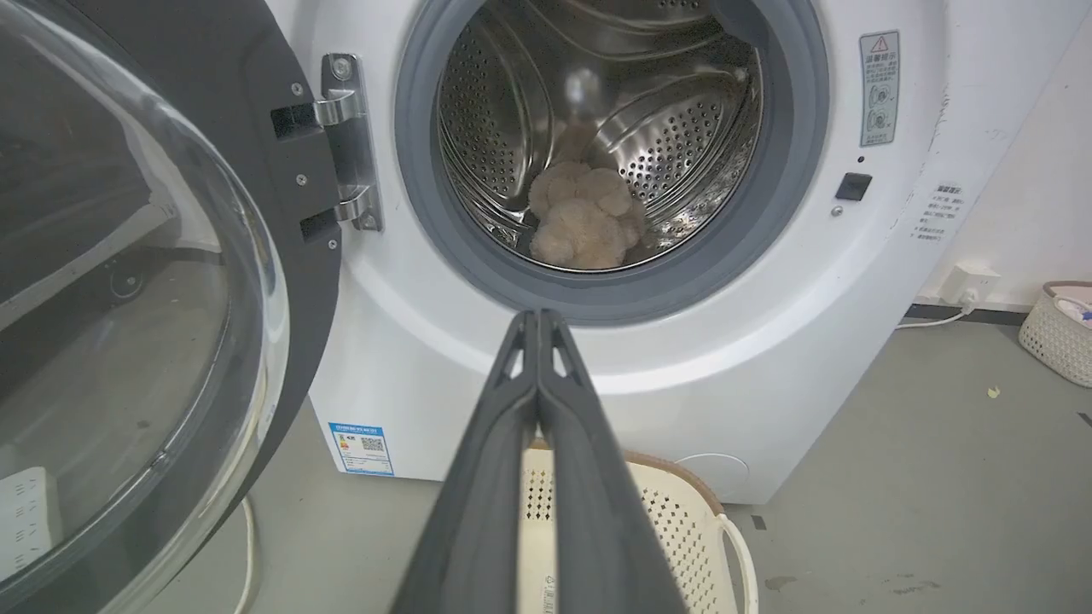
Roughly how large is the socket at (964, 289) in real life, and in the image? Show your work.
Real size ≈ 10.5 cm
Opposite edges: (955, 304), (981, 265)
Size in the image = √((981 − 955)² + (304 − 265)²) = 47 px
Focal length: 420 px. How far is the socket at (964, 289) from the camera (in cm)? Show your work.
Depth = focal length × real size / size in the image = 420 × 10.5 / 47 = 93.8 cm
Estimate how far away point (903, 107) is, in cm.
29.5
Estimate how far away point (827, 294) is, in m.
0.373
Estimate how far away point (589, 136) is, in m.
0.691
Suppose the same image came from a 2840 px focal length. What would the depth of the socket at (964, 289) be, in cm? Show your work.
Depth = focal length × real size / size in the image = 2840 × 10.5 / 47 = 634.5 cm
